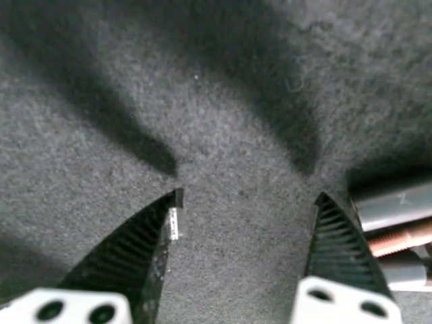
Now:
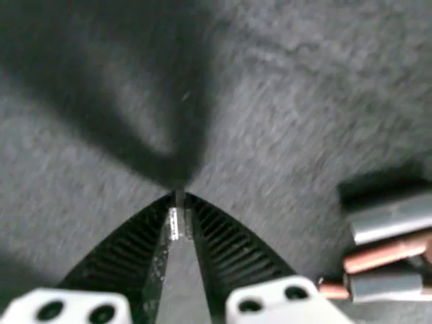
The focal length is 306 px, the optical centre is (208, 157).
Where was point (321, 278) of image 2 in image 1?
hidden
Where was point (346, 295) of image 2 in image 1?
hidden
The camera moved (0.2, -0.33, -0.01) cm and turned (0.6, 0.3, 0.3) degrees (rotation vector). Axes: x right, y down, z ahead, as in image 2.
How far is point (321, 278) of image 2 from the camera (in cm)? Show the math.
Same point in image 1: hidden, so can't triangulate
Depth ≈ 15.9 cm
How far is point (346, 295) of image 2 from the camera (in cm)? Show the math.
Same point in image 1: hidden, so can't triangulate
Depth ≈ 15.9 cm
